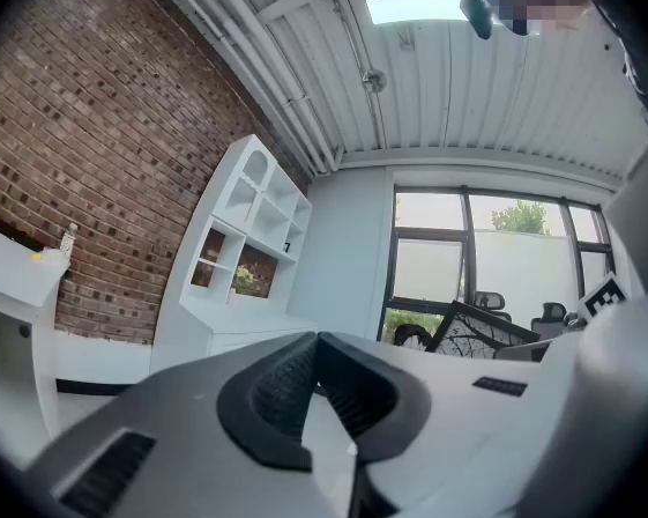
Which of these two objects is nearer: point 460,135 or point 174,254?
point 174,254

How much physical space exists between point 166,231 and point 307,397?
121.1 centimetres

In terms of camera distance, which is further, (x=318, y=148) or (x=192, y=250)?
(x=318, y=148)

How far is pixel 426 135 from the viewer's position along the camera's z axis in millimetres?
1588

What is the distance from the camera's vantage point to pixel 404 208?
6.887 ft

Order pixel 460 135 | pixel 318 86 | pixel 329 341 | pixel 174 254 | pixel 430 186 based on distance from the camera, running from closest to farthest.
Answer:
pixel 329 341 < pixel 174 254 < pixel 318 86 < pixel 460 135 < pixel 430 186

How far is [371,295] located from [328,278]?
1.538ft

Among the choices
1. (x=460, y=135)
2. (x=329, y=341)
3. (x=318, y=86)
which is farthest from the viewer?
(x=460, y=135)

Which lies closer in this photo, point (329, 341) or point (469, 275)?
point (329, 341)

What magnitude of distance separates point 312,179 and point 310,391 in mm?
2538

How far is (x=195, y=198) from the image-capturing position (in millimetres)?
952

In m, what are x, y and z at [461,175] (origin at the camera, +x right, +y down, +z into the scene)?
(1.669, -0.964, 1.643)

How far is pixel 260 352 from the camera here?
8.0 centimetres

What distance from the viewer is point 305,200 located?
166.7cm

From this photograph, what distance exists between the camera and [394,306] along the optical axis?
1.77m

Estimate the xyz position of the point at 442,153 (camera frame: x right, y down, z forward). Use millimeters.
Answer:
(1420, -1205, 1603)

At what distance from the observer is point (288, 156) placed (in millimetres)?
1772

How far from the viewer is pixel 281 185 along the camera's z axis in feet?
4.84

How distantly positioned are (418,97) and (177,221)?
2.33 meters

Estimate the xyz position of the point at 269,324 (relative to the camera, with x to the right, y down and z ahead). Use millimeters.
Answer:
(-313, 386, 964)

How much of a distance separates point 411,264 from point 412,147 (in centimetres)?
144.1

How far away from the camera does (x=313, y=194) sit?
87.65 inches

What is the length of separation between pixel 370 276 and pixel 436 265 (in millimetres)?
860
